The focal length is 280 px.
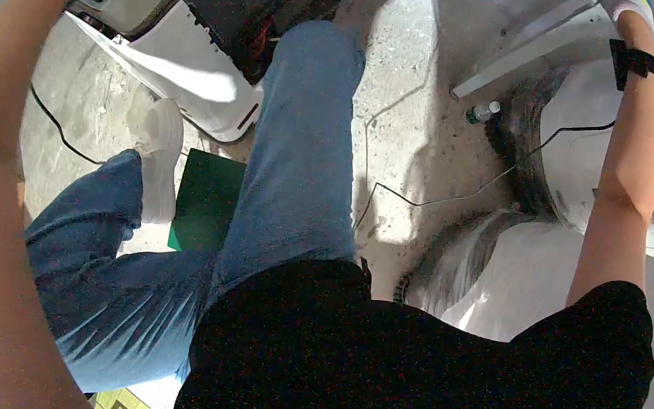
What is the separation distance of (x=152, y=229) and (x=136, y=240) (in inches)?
3.34

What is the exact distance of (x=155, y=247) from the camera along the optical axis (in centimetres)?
87.4

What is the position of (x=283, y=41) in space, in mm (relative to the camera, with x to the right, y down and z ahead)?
(-74, -280, 408)

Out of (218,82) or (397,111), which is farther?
(397,111)

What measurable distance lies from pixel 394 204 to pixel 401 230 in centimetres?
8.8

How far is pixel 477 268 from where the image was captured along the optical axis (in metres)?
0.594

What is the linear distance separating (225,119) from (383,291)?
2.330 ft

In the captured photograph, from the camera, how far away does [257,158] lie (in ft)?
1.276

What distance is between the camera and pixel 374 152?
2.817 feet

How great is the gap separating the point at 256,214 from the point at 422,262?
2.029 ft

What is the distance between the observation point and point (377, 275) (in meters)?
0.878

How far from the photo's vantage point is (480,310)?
0.520m

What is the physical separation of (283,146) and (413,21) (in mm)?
834

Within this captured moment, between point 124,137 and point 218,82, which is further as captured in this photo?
point 124,137

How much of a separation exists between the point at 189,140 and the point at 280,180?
635 millimetres

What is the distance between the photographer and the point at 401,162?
0.861 meters

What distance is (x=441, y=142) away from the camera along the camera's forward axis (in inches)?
34.04

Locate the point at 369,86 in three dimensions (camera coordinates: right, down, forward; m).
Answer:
(0.139, -0.395, 0.851)

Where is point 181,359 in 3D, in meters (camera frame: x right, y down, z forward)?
(-0.187, 0.194, 0.276)

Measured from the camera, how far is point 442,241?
79.9 centimetres
